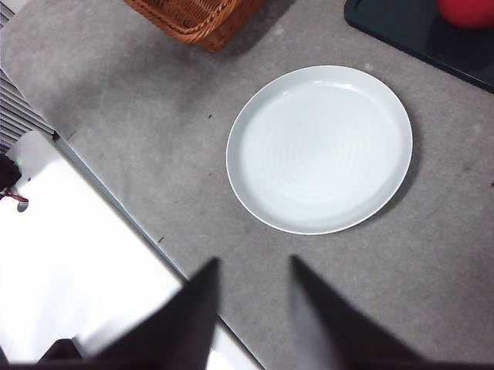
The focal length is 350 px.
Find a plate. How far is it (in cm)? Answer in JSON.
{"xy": [320, 149], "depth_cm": 36.2}
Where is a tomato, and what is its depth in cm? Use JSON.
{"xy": [467, 11], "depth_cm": 31.8}
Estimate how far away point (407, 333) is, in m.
0.287
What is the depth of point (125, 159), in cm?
44.6
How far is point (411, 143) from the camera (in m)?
0.320
